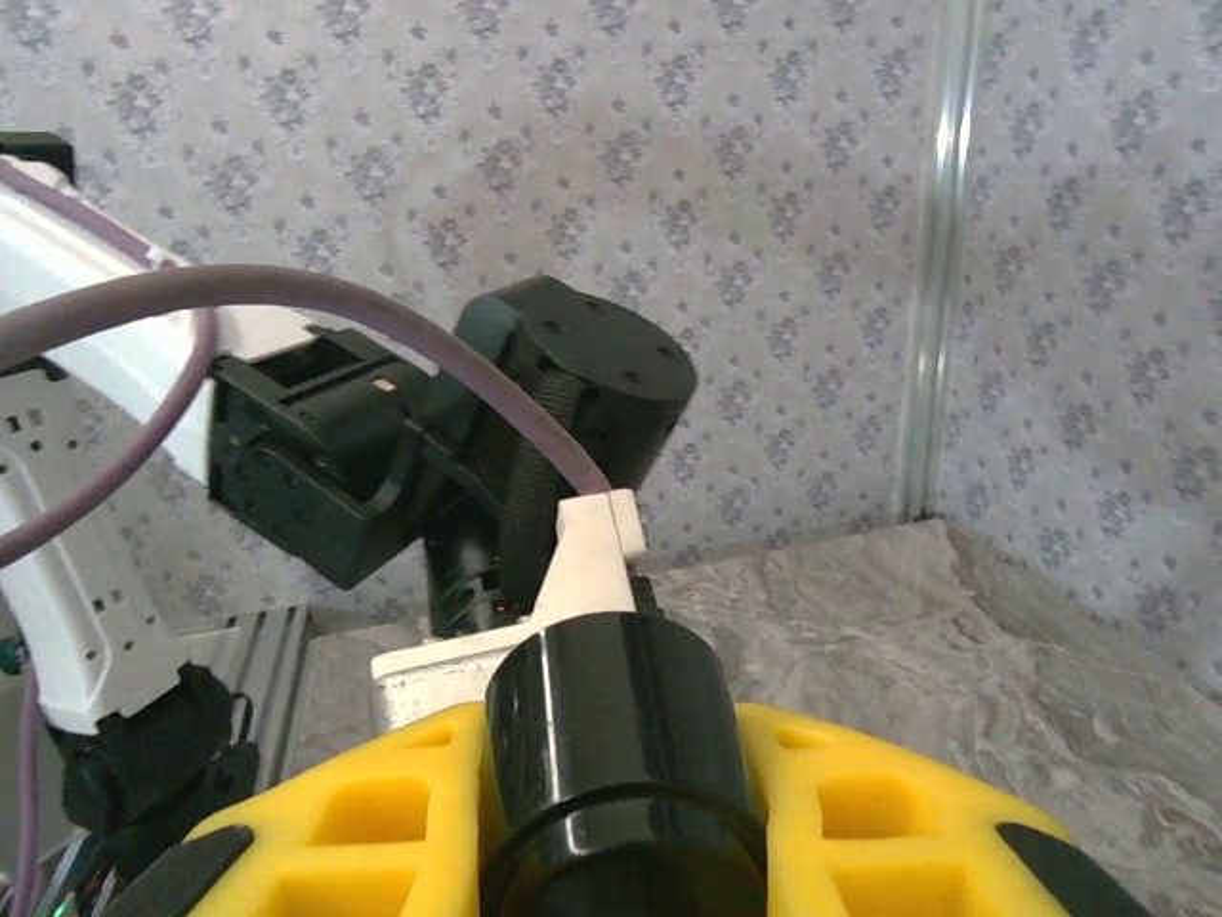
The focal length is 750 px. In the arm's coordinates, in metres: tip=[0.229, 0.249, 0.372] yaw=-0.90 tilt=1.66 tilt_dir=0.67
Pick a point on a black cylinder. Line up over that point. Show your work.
Black cylinder: at (625, 812)
Where the gripper would land: (622, 741)
Offset right in the picture ~ 0.000 m
Offset up in the picture ~ -0.027 m
Picture right, in the arm's axes = (cos(yaw), sin(yaw)) = (cos(-0.90), sin(-0.90)) = (0.622, -0.783)
Picture up, in the arm's axes = (-sin(yaw), cos(yaw)) = (0.783, 0.622)
Move = offset right * picture right + offset up * picture up = 0.000 * (0.622, -0.783) + (-0.027) * (0.783, 0.622) = (-0.021, -0.017) m
Goal = tip + move = (0.229, 0.249) + (-0.021, -0.017) = (0.208, 0.232) m
Length of the move = sqrt((-0.021)**2 + (-0.017)**2) = 0.027 m
Lined up already (within 0.02 m)? 0.027 >= 0.02, so no
